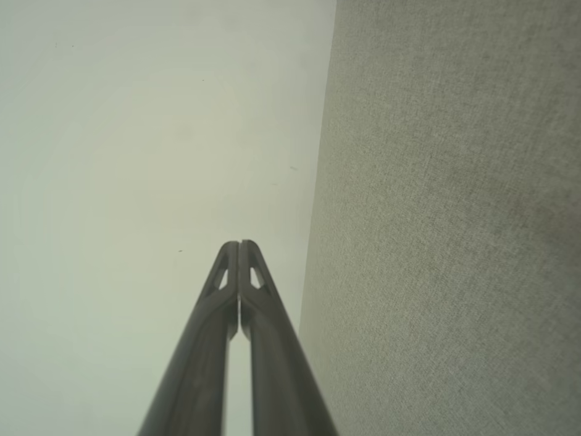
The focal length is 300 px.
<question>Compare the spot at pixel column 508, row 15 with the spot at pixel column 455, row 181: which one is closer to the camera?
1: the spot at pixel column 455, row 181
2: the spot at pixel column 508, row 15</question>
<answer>2</answer>
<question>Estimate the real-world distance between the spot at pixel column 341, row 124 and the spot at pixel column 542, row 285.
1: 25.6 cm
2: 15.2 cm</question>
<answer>1</answer>
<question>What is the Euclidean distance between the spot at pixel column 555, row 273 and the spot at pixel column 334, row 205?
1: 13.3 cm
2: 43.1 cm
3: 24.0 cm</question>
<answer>3</answer>
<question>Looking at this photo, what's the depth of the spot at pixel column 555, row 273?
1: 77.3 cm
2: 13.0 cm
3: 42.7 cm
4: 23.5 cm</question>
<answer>2</answer>
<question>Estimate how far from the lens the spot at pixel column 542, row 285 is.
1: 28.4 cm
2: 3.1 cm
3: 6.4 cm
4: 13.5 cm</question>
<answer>4</answer>
